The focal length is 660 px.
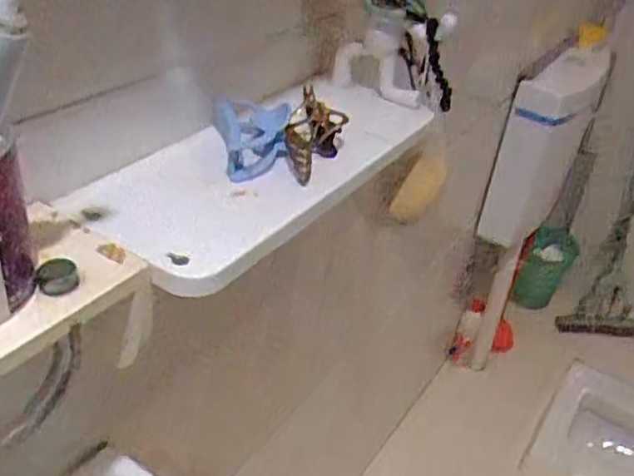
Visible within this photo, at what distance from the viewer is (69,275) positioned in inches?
13.87

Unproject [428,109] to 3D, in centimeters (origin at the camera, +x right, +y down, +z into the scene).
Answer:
(10.1, -11.6, 59.4)

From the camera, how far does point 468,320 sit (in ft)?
5.746

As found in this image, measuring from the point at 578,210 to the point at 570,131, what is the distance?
1.301ft

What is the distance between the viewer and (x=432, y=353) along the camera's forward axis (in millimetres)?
1772

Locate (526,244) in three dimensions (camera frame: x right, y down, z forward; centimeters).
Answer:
(51.0, 1.5, 159.8)

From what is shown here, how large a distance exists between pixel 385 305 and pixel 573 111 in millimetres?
600

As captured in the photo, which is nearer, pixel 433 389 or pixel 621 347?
pixel 433 389

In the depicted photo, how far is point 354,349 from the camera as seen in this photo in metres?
1.710

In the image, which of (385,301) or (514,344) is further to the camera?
(514,344)

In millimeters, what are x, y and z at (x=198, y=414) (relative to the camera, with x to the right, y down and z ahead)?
(-263, 393, 1455)

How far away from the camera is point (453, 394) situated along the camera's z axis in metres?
1.861

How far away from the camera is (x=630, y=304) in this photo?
2.031 meters

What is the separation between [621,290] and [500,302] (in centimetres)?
42.5

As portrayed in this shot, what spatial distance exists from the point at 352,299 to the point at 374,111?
0.932 meters

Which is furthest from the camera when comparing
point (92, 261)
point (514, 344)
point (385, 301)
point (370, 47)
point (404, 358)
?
point (514, 344)

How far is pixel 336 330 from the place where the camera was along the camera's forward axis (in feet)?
5.120

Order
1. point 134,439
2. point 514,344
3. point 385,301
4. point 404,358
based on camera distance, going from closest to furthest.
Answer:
point 134,439
point 385,301
point 404,358
point 514,344

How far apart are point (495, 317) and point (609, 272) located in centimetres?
38.0

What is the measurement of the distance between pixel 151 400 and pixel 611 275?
140.7cm

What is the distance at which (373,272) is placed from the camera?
4.738 feet

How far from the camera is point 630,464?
179.3cm

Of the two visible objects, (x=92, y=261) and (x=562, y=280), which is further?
(x=562, y=280)
